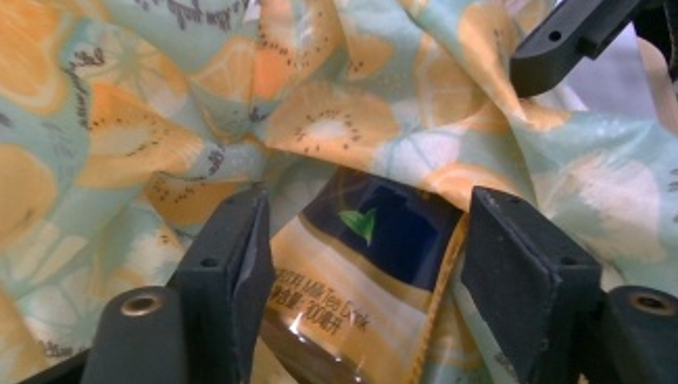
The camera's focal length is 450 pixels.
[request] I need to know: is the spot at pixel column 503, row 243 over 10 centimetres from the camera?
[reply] no
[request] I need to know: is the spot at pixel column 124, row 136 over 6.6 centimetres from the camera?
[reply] yes
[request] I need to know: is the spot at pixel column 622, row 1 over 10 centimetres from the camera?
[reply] yes
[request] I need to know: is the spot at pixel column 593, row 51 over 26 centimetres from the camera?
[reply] no
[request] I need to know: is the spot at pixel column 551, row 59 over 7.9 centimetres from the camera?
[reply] yes
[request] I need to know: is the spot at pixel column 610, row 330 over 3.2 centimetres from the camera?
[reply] yes
